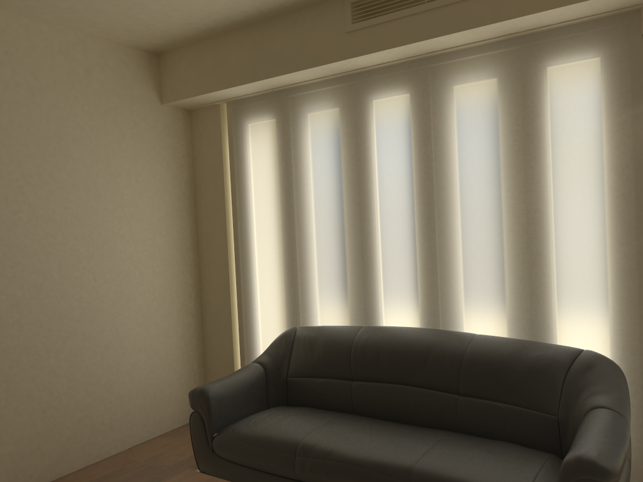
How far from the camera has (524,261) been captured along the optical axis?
3.20 m

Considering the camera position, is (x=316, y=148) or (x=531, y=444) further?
(x=316, y=148)

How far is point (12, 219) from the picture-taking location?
11.4ft

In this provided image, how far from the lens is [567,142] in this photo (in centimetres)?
304

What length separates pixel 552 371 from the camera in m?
2.82

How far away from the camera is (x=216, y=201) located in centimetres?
458

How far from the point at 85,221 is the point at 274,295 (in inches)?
57.0

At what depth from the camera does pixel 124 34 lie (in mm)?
3962

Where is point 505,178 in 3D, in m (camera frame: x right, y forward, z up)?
(1.07, 3.24, 0.36)

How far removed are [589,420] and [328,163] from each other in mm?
2277

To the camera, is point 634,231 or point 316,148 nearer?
point 634,231

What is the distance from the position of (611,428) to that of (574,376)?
404 millimetres

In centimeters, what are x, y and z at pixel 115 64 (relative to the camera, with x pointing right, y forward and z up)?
(-152, 410, 130)

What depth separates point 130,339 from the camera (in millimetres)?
4150

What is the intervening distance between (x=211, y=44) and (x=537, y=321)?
2.95 metres

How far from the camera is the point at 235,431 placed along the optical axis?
3.17 metres

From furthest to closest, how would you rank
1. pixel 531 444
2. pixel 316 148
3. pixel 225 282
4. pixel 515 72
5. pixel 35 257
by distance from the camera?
pixel 225 282 > pixel 316 148 > pixel 35 257 > pixel 515 72 > pixel 531 444

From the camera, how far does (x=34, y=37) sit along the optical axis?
3603 mm

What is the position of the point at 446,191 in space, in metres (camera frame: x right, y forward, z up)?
(0.77, 3.44, 0.30)

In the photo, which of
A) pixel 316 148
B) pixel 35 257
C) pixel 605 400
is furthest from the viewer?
pixel 316 148

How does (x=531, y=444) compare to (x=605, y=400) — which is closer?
(x=605, y=400)

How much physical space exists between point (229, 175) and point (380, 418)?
233cm

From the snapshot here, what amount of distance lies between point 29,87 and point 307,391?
264 cm
